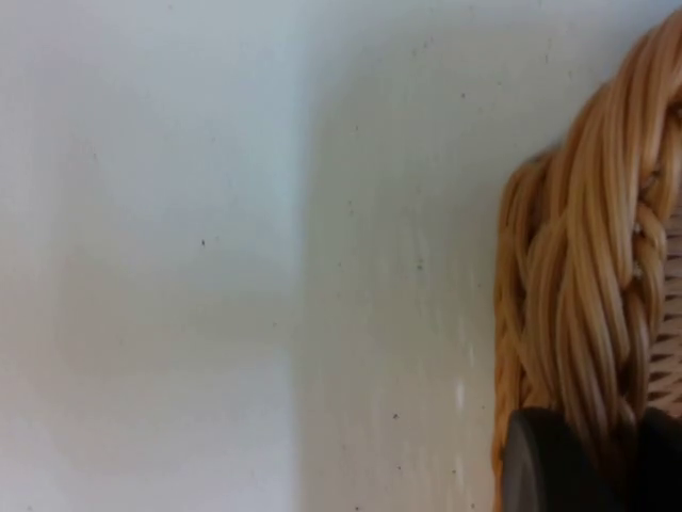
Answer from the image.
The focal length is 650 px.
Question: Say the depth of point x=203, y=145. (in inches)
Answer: That's 6.0 inches.

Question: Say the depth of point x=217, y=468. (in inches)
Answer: That's 6.4 inches.

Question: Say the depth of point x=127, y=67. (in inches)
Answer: That's 5.7 inches.

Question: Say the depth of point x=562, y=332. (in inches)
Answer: That's 4.6 inches.

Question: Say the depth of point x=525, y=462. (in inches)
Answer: That's 4.0 inches.

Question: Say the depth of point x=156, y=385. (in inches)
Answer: That's 6.2 inches.

